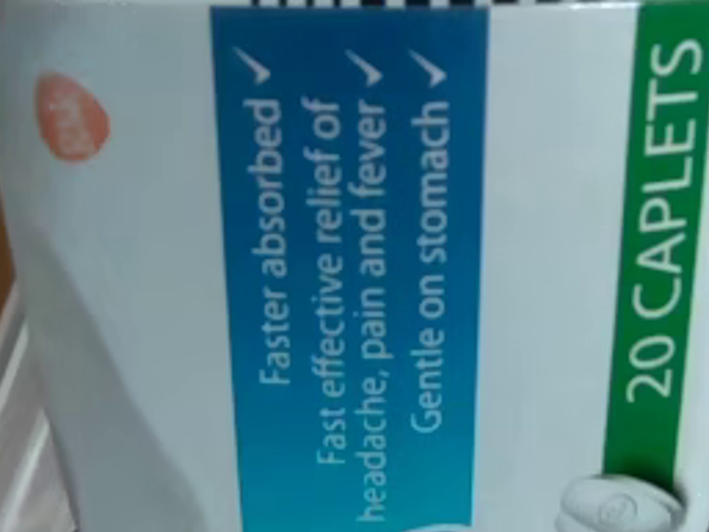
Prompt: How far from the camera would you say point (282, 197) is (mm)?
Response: 54 millimeters

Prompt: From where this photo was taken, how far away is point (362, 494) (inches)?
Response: 2.4 inches

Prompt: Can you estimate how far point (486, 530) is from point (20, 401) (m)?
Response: 0.225 meters

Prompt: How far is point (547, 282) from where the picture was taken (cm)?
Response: 5.6 centimeters

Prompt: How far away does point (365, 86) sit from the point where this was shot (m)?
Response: 0.052 meters

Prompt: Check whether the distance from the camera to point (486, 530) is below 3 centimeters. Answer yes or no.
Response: no

